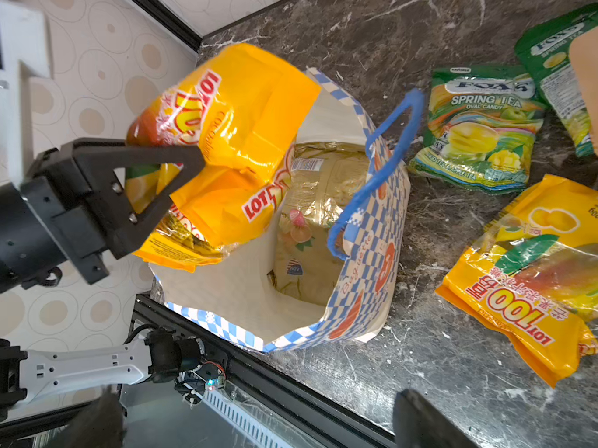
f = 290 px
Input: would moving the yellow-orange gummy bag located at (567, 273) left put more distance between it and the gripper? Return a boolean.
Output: false
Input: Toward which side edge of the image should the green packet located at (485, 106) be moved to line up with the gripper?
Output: left
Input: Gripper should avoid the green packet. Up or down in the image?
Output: down
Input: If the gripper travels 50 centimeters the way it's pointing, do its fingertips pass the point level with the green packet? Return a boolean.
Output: true
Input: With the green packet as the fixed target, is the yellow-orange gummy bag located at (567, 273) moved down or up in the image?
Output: up
